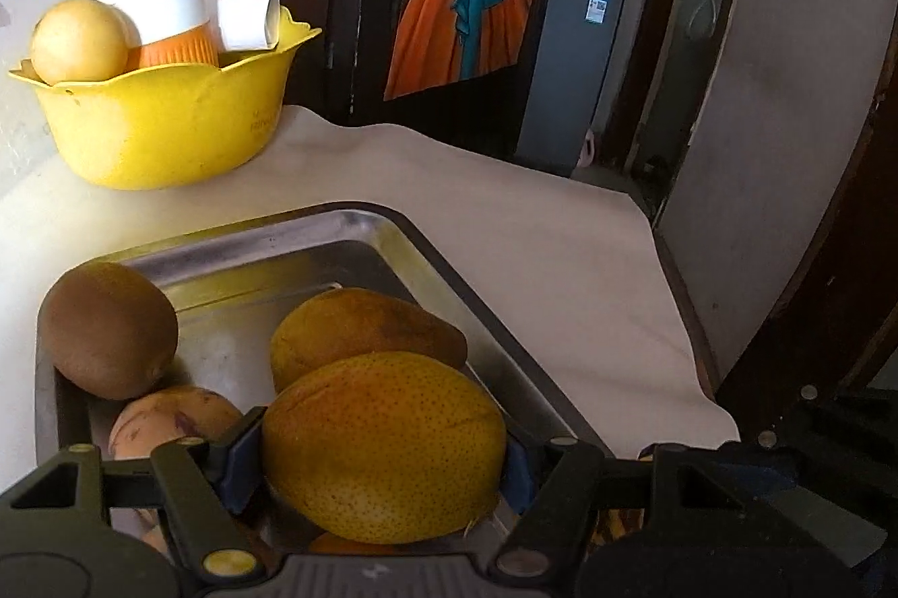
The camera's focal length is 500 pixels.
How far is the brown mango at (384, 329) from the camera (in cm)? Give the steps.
Real span ≈ 6.6 cm
Edges: (269, 344), (447, 322)
Span in pixels = sqrt((447 - 269)^2 + (344 - 322)^2) = 179 px
Distance from the camera = focal length * real span / span in pixels = 500 * 6.6 / 179 = 18.4 cm
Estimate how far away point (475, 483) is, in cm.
10.9
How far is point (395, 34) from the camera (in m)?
0.660
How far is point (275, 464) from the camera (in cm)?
11.7
